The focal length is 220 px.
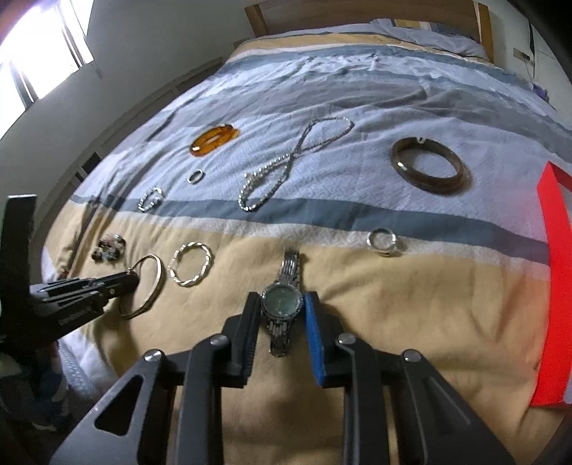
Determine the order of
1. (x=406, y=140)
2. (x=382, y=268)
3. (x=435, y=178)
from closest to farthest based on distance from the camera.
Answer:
1. (x=382, y=268)
2. (x=435, y=178)
3. (x=406, y=140)

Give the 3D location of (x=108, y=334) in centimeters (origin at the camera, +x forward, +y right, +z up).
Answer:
(14.0, -16.0, -8.6)

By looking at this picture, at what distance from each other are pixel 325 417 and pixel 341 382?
4.0 centimetres

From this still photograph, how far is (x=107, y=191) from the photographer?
0.35 metres

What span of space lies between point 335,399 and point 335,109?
308mm

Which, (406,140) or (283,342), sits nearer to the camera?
(283,342)

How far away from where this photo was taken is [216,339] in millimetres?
73

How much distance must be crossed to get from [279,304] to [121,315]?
0.502ft

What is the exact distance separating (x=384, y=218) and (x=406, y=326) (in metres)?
0.07

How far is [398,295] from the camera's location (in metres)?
0.11

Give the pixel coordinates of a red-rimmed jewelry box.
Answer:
(556,286)

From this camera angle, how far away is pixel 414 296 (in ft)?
0.34

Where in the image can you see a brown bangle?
(429, 165)

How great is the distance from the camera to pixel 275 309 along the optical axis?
11.8 centimetres

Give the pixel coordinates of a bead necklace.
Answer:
(286, 168)

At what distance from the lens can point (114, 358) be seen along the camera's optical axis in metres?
0.12

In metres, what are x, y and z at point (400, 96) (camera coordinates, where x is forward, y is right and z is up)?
(0.247, 0.181, 0.220)

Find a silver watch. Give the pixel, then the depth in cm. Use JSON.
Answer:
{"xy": [282, 302], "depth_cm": 12.0}

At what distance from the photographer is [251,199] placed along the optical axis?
0.19 m

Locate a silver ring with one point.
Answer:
(383, 241)

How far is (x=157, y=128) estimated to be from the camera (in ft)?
1.55

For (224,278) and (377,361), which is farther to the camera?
(224,278)
